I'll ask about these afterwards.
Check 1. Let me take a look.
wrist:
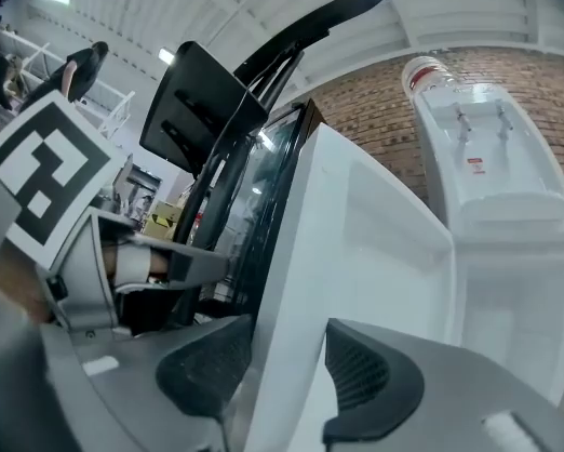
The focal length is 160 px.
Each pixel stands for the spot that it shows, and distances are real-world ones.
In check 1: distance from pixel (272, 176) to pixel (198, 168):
265mm
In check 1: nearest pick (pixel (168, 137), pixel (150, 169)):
pixel (168, 137)
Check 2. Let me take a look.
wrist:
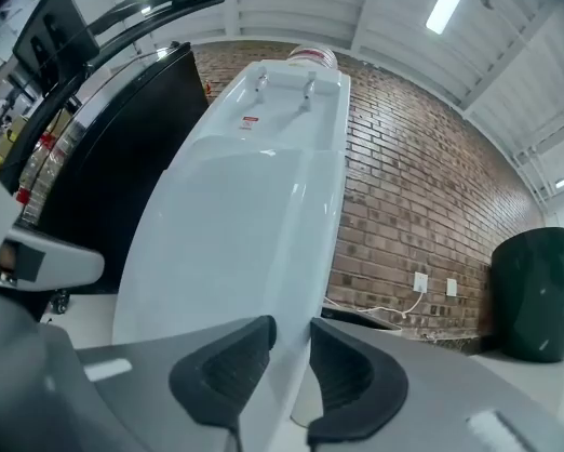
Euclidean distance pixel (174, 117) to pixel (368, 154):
950mm
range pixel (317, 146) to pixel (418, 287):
754mm
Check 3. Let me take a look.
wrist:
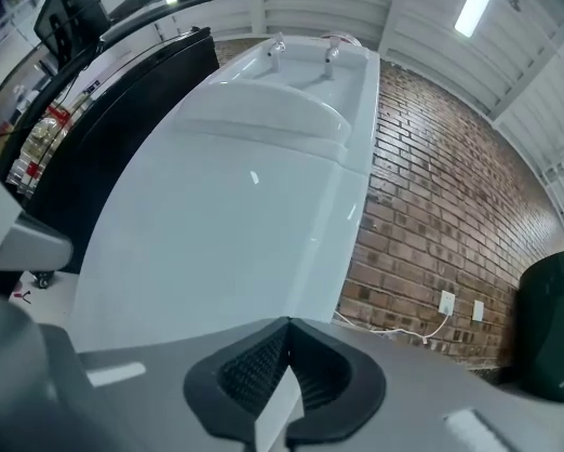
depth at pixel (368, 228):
534mm
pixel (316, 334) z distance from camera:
77mm
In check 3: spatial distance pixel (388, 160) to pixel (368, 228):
357mm
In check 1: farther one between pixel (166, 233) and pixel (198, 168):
pixel (166, 233)
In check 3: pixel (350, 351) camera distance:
59mm
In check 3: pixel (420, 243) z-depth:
505mm
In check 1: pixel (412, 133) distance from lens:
678mm
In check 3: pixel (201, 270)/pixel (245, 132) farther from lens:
pixel (245, 132)
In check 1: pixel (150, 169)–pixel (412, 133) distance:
5744mm
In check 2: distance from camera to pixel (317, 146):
284mm
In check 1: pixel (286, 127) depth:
635mm
